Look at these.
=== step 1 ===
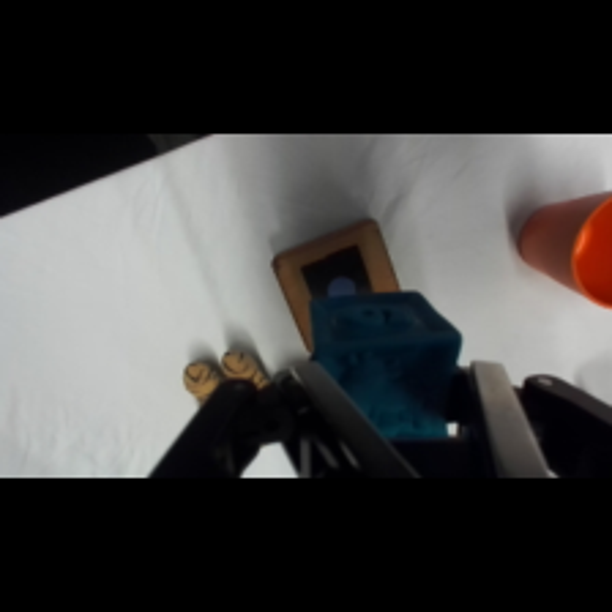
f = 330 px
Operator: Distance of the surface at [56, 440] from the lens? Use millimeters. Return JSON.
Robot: {"result_mm": 352}
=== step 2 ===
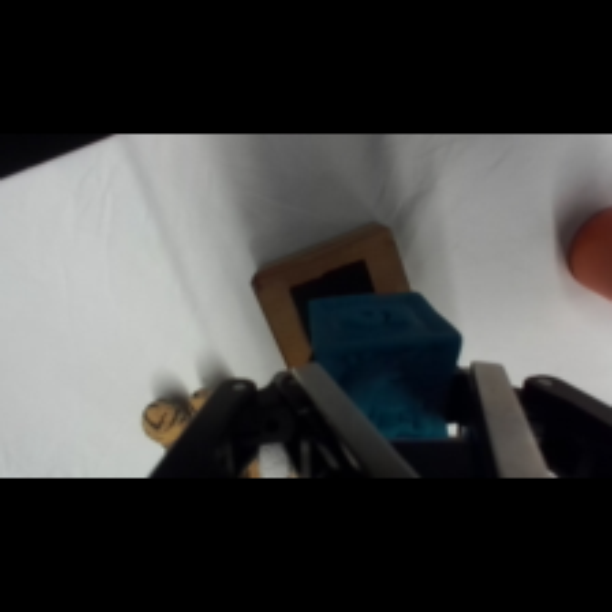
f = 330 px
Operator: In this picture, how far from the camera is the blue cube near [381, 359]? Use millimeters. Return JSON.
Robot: {"result_mm": 122}
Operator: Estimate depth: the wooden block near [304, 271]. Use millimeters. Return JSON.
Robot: {"result_mm": 191}
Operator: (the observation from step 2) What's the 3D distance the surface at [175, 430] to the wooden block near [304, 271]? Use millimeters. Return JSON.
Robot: {"result_mm": 146}
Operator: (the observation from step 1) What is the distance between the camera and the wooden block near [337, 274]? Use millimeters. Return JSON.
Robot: {"result_mm": 256}
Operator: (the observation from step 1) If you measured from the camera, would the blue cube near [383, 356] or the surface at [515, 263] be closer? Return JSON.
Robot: {"result": "blue cube near [383, 356]"}
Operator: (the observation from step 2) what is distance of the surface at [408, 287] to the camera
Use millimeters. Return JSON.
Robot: {"result_mm": 192}
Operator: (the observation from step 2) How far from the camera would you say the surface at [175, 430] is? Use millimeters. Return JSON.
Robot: {"result_mm": 232}
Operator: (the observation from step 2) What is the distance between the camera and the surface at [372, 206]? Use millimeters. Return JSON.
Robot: {"result_mm": 213}
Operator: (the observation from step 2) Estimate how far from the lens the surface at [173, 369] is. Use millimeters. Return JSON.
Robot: {"result_mm": 253}
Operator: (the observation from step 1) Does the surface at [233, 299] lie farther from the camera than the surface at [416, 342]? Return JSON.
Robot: {"result": true}
